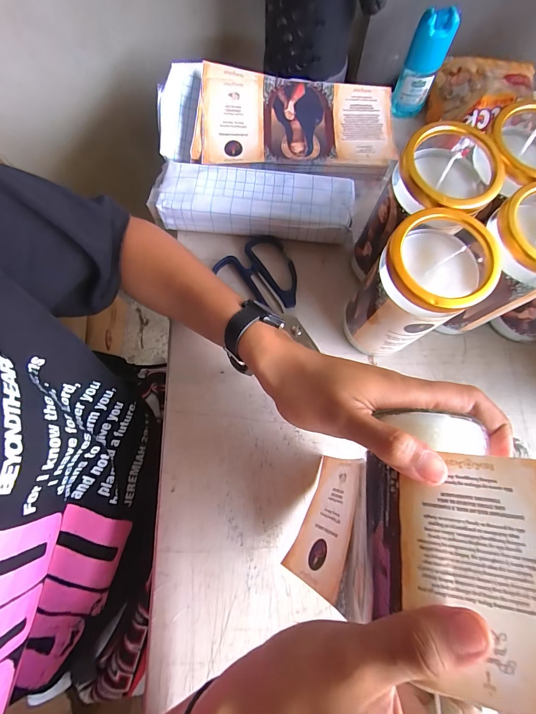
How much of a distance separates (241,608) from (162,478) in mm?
127

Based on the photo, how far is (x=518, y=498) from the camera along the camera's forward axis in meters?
0.155

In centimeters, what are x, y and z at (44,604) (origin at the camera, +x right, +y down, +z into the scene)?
(-19.9, 22.1, 29.8)

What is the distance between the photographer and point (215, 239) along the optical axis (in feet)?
1.190

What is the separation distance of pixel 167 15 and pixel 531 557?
25.86 inches

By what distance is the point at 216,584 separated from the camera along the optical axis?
286 mm

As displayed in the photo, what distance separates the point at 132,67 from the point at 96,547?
0.634 meters

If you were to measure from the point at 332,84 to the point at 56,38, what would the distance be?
0.395 m

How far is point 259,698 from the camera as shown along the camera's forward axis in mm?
161

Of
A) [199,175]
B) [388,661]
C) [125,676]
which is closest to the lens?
[388,661]

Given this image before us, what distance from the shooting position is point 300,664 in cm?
15.9

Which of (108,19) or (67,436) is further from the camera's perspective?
(108,19)

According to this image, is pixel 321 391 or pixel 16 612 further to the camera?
pixel 16 612

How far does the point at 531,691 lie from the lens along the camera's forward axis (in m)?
0.133

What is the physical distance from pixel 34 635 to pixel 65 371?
0.801ft

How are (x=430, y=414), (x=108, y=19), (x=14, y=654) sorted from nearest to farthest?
(x=430, y=414) → (x=14, y=654) → (x=108, y=19)

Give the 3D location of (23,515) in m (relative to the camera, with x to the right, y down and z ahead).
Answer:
(-0.162, 0.105, 0.220)

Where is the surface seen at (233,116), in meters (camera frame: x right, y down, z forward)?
(-0.039, -0.268, 0.359)

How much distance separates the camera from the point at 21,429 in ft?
0.703

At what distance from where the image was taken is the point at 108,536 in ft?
1.052

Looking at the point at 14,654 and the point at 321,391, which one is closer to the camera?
the point at 321,391

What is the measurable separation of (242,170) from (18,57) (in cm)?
42.4

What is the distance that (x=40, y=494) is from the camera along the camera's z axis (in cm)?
23.5
